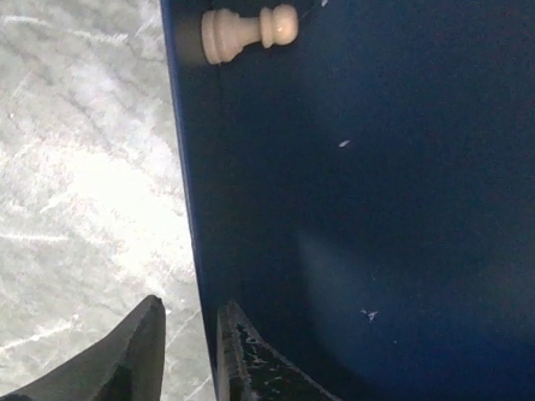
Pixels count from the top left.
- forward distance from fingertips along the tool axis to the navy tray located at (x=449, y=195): 4 cm
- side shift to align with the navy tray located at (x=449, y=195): Right 8 cm
